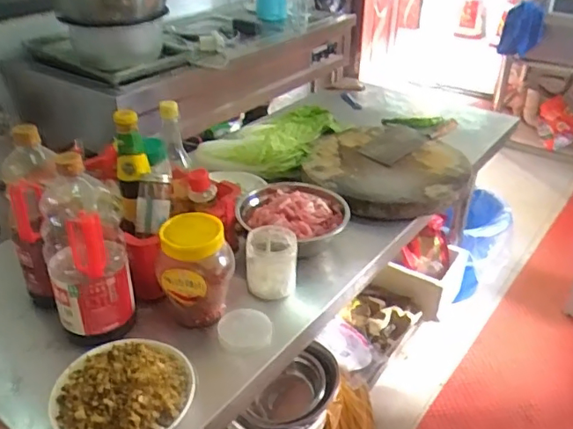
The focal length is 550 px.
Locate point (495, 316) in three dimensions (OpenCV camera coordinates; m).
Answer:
(0.801, 0.391, 2.114)

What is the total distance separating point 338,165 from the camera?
1315 mm

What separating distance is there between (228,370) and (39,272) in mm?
339

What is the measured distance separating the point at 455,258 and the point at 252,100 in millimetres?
1154

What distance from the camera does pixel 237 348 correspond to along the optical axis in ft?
2.77

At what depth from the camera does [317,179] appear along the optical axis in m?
1.24

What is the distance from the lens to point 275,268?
927 millimetres

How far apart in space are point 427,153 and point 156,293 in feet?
2.47

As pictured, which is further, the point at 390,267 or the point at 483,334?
the point at 483,334

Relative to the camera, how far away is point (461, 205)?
1825 millimetres

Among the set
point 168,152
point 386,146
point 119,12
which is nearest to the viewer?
point 168,152

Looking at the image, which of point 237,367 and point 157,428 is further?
point 237,367

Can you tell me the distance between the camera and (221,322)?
2.920 feet

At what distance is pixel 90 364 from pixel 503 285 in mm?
1872

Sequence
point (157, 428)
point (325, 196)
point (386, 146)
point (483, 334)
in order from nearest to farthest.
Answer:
1. point (157, 428)
2. point (325, 196)
3. point (386, 146)
4. point (483, 334)

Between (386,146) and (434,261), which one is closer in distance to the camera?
(386,146)

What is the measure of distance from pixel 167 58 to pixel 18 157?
1.24m

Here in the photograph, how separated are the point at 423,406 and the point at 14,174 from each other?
141.3 centimetres

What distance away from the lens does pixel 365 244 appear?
1093mm

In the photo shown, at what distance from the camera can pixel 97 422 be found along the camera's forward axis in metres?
0.67

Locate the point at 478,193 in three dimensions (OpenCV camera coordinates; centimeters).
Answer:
(75.6, -8.2, 216.9)

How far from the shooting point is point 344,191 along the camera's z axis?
48.34 inches

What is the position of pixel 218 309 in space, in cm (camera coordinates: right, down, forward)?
(-10.8, 15.2, 86.7)
